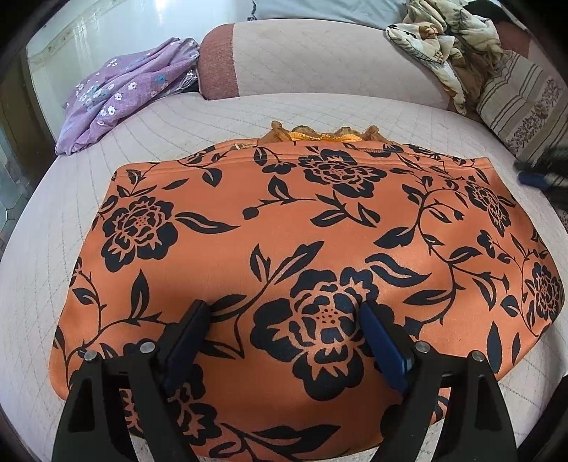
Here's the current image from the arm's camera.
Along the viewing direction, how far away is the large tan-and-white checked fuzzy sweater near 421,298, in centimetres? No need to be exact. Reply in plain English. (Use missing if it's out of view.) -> missing
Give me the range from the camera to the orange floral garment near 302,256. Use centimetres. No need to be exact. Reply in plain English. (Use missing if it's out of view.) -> Estimated at 13 cm.
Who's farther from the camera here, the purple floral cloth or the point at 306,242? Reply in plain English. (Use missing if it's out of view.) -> That's the purple floral cloth.
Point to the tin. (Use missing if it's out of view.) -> missing
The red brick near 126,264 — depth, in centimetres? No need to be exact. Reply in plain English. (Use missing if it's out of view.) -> missing
